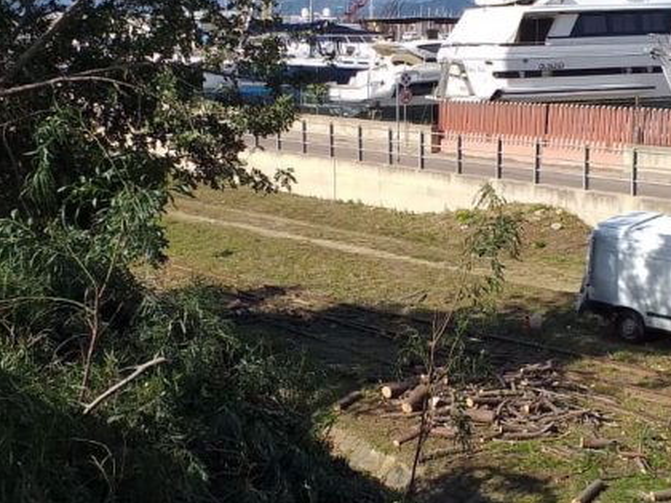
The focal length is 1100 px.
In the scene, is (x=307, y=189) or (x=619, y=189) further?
(x=307, y=189)

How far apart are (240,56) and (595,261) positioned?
626 centimetres

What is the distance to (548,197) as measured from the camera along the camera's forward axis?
2515 centimetres

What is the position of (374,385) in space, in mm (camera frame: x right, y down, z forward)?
(519, 1777, 14627)

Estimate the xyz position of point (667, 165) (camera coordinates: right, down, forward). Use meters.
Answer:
(7.71, -2.01, 25.50)

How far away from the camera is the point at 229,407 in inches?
369

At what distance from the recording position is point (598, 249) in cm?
1648

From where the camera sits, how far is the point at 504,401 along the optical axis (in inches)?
530

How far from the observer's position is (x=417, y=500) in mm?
11249

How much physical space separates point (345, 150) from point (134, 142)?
739 inches

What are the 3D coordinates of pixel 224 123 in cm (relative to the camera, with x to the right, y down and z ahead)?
(-137, -158, 1346)

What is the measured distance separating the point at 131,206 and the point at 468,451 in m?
5.31

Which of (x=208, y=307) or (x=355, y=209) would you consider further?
(x=355, y=209)

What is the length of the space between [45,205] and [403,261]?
1270cm

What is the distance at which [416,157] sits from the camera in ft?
99.3

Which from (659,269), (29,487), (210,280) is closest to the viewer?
(29,487)

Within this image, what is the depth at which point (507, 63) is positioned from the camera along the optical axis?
123 ft

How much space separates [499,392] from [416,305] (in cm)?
547

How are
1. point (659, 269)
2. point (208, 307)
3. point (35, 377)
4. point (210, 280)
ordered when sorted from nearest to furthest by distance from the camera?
1. point (35, 377)
2. point (208, 307)
3. point (659, 269)
4. point (210, 280)

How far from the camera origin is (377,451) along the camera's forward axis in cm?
1259

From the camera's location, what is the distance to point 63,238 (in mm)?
9166

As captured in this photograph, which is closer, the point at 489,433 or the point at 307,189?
the point at 489,433

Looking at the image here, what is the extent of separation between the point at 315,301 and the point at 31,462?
513 inches
